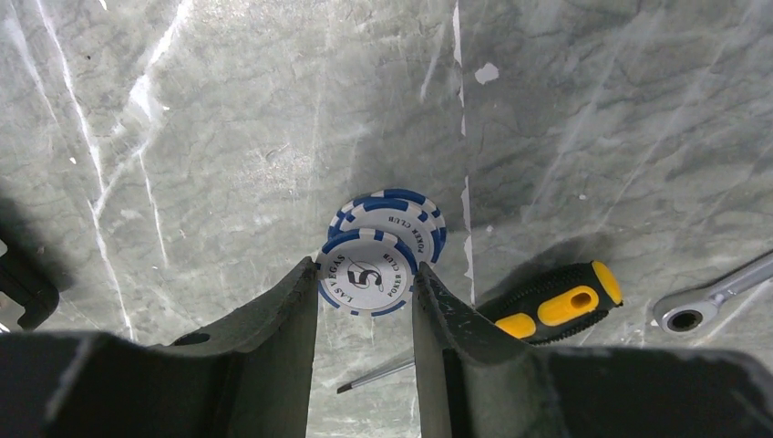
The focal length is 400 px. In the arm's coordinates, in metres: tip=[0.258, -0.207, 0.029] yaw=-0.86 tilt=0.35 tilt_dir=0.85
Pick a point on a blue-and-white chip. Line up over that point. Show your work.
Blue-and-white chip: pixel (365, 262)
Spot straight below the gripper: (369, 267)
Error right in the image ~ -0.001 m
Error up in the image ~ 0.005 m
Image right, in the arm's axes = (cos(yaw), sin(yaw)) = (cos(-0.86), sin(-0.86)) = (0.652, -0.758)
Image up, in the arm's axes = (-sin(yaw), cos(yaw)) = (0.758, 0.652)
Move = error right * image right + error up * image up = -0.001 * (0.652, -0.758) + 0.005 * (0.758, 0.652) = (0.003, 0.004) m
Goal = tip + move = (0.258, -0.207) + (0.003, 0.004) = (0.261, -0.203) m
Length of the move = sqrt(0.003**2 + 0.004**2) = 0.005 m
Already lined up (within 0.02 m)? 0.005 < 0.02, so yes
